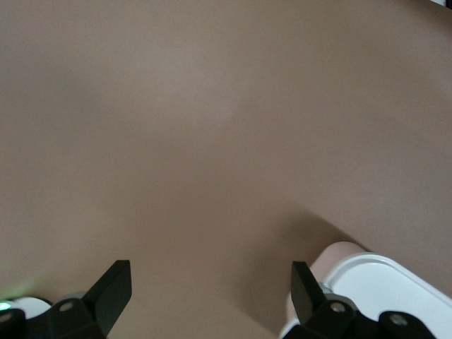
[request] In this image, is the lid less than 20 centimetres from the tips of the fingers?
[reply] No
